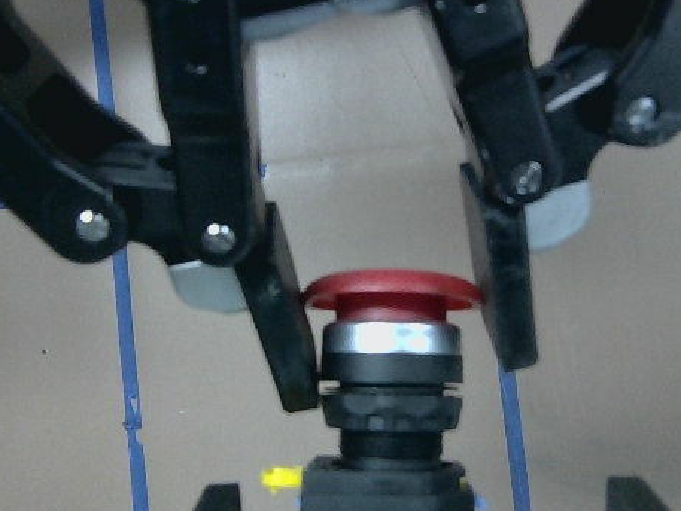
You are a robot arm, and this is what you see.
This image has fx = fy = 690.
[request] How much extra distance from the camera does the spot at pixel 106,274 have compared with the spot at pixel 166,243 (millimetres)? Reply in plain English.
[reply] The spot at pixel 106,274 is 337 mm farther back.
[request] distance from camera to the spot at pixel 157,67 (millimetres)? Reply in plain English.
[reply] It's 96 mm away.
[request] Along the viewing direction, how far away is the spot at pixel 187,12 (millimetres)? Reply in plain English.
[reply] Depth: 92 mm.
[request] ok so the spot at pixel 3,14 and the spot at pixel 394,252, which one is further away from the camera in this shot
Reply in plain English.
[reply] Looks like the spot at pixel 394,252.
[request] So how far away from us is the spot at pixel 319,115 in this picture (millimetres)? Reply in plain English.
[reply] Looks like 439 mm.
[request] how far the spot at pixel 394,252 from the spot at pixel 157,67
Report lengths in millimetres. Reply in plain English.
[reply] About 340 mm, straight-line.
